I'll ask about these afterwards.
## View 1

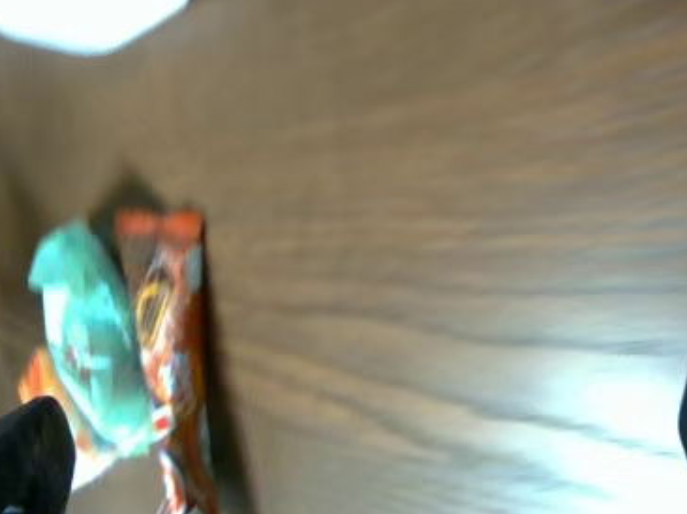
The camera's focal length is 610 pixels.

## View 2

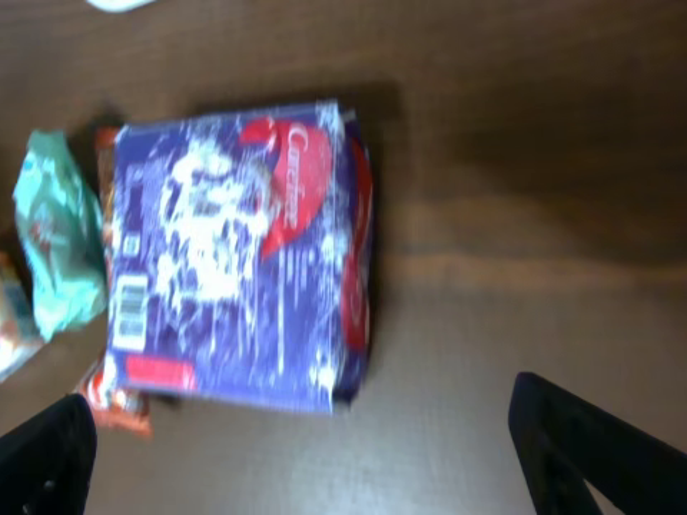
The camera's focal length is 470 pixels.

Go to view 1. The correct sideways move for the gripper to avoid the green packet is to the right.
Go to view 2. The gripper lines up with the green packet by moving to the left.
